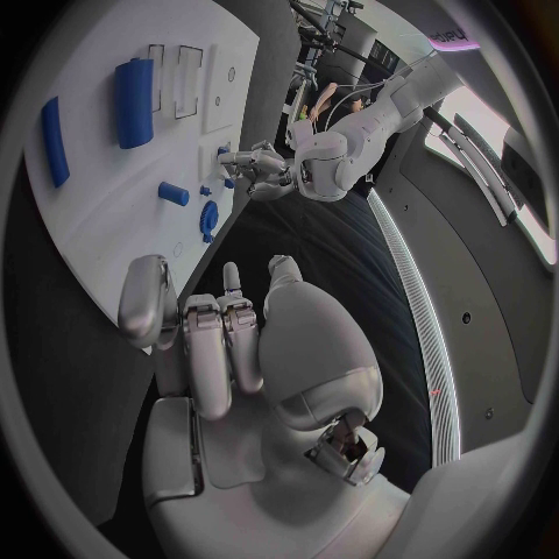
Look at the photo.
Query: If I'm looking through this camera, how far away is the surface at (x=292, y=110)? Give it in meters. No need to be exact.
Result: Roughly 1.12 m.
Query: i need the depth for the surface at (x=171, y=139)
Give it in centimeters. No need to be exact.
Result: Roughly 13 cm.
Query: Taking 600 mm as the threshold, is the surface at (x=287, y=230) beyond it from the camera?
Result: Yes.
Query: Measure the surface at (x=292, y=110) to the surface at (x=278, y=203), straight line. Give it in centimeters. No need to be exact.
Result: Roughly 76 cm.
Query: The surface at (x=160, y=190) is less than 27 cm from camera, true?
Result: Yes.
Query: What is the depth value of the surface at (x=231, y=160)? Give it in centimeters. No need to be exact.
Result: Roughly 24 cm.
